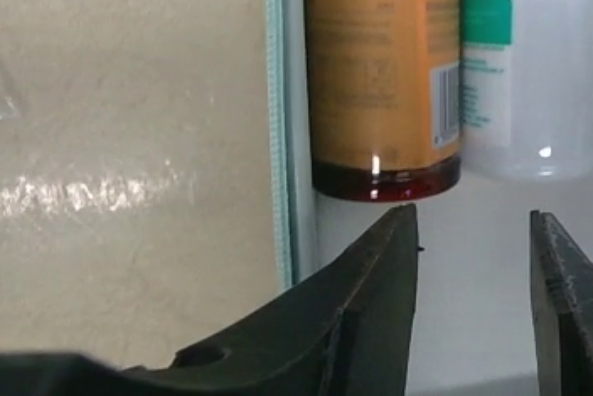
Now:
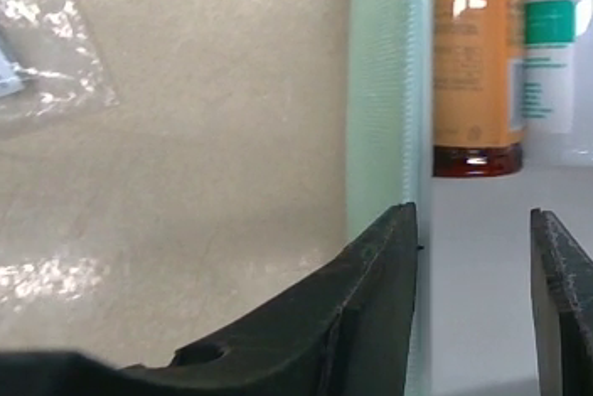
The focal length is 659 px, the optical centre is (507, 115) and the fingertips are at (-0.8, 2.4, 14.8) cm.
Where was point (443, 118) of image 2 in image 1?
[355, 138]
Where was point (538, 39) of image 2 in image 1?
[474, 38]
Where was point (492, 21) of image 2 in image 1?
[408, 27]
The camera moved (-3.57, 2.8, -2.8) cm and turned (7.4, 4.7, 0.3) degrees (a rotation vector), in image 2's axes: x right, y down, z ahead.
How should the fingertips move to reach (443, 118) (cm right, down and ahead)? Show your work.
In image 1: (355, 138)
Lens distortion: small
Without the rotation = (355, 138) rotated by (-7.4, -4.7, -0.3) degrees = (295, 227)
Disparity in x = 295 - 443 = -148 px
Pixels from centre = 295 - 507 = -212 px
Depth = (focal length * move right - pixels from centre * move ahead) / disparity = (659 * (-3.57) - (-212) * (-2.8)) / (-148) = (-2352.63 - 593.6) / (-148) = -2946.23 / (-148) = 19.9 cm
Right of the camera = (x - centre x) * depth / focal length = (443 - 507) * 19.9 / 659 = -1.9 cm
Down from the camera = (y - centre y) * depth / focal length = (118 - 115) * 19.9 / 659 = 0.1 cm
Offset = (right, down, depth) - fingertips = (-1.9, 0.1, 19.9) - (-0.8, 2.4, 14.8) = (-1.1, -2.3, 5.1) cm
Between the fingers? no
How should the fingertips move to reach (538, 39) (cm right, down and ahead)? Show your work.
In image 1: (474, 38)
Lens distortion: small
Without the rotation = (474, 38) rotated by (-7.4, -4.7, -0.3) degrees = (420, 124)
Disparity in x = 420 - 538 = -118 px
Pixels from centre = 420 - 507 = -87 px
Depth = (focal length * move right - pixels from centre * move ahead) / disparity = (659 * (-3.57) - (-87) * (-2.8)) / (-118) = (-2352.63 - 243.6) / (-118) = -2596.23 / (-118) = 22.0 cm
Right of the camera = (x - centre x) * depth / focal length = (538 - 507) * 22.0 / 659 = 1.0 cm
Down from the camera = (y - centre y) * depth / focal length = (39 - 115) * 22.0 / 659 = -2.5 cm
Offset = (right, down, depth) - fingertips = (1.0, -2.5, 22.0) - (-0.8, 2.4, 14.8) = (1.8, -4.9, 7.2) cm
Between the fingers? no
